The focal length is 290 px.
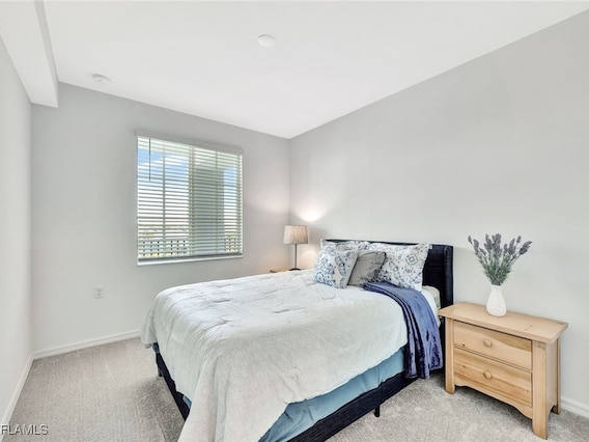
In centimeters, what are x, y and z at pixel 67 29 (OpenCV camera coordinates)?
(-166, -141, 219)

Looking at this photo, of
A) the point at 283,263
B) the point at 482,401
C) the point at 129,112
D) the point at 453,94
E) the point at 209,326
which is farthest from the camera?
the point at 283,263

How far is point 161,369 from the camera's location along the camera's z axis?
7.73ft

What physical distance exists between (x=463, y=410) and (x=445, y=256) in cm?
117

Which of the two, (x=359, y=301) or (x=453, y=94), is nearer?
(x=359, y=301)

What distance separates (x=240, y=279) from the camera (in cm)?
280

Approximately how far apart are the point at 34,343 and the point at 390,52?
4208mm

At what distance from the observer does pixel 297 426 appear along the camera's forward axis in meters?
1.50

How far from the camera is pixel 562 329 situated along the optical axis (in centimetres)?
178

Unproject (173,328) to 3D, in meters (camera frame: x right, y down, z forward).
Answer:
(-0.78, 0.70, 1.89)

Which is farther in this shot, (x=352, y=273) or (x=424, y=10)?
(x=352, y=273)

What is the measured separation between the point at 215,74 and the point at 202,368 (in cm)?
252

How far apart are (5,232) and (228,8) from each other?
2.12 meters

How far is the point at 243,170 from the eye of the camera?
4245mm

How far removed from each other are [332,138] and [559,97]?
238 centimetres

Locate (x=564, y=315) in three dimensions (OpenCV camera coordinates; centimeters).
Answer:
(190, 67, 192)

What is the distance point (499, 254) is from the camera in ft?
6.80

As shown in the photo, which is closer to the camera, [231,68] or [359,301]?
[359,301]

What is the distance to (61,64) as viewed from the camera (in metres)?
2.65

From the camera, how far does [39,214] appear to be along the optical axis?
2900 mm

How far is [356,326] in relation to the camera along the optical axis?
1.82 meters

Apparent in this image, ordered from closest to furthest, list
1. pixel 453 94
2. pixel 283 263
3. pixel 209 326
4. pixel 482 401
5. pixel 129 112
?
pixel 209 326 < pixel 482 401 < pixel 453 94 < pixel 129 112 < pixel 283 263

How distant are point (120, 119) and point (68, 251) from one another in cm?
152
